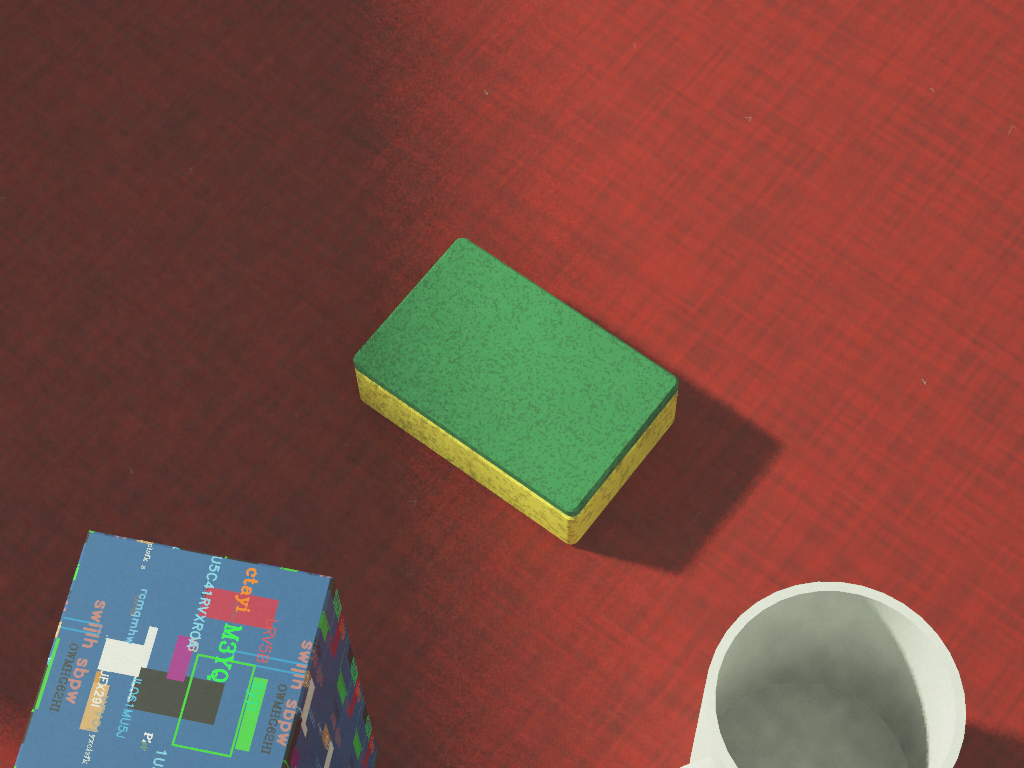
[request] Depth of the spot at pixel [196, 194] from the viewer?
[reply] Roughly 0.84 m.
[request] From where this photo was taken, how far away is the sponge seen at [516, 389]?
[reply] About 0.76 m.
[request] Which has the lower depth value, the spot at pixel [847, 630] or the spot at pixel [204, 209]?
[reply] The nearer one is the spot at pixel [847, 630].
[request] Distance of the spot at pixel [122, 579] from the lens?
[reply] Maybe 0.59 m.
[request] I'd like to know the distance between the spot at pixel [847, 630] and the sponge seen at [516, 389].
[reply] 0.15 m or so.
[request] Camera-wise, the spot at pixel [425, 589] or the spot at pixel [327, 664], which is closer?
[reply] That's the spot at pixel [327, 664].
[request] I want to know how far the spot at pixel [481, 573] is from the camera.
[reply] 0.77 m, roughly.
